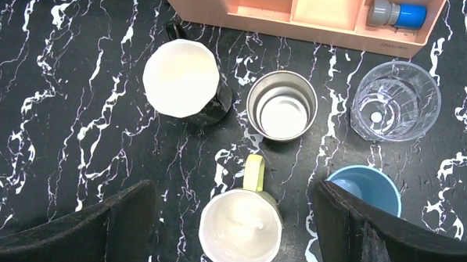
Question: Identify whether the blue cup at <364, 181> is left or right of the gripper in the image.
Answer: Right.

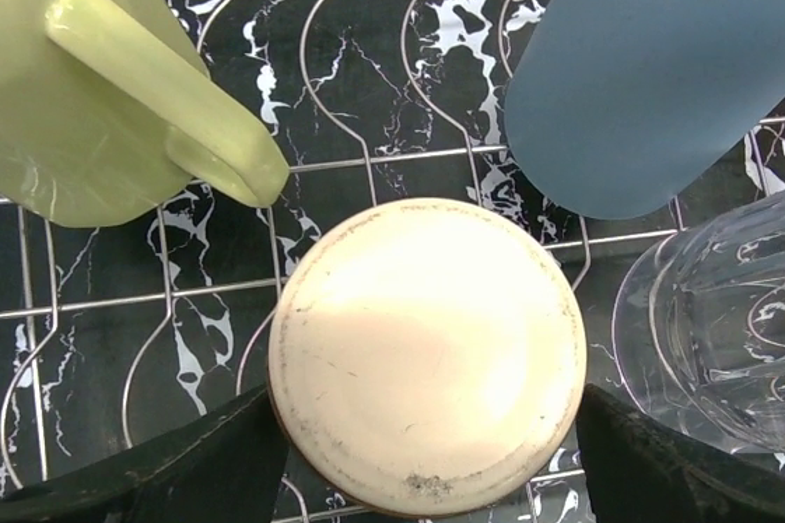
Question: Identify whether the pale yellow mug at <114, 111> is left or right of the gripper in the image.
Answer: Left.

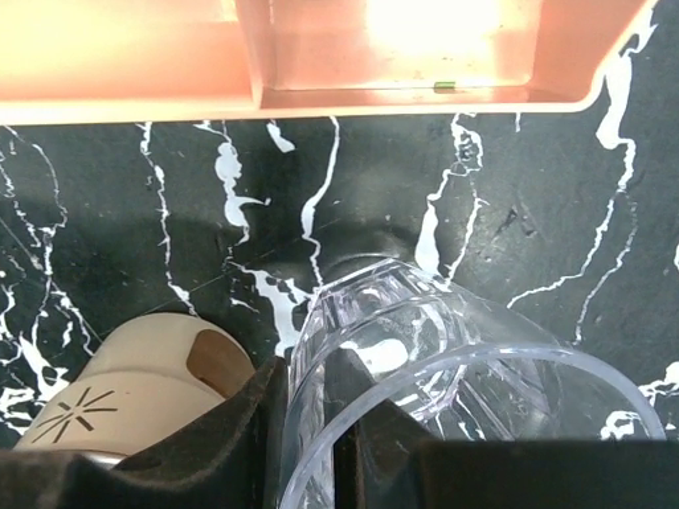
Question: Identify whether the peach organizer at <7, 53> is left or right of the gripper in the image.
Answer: Left.

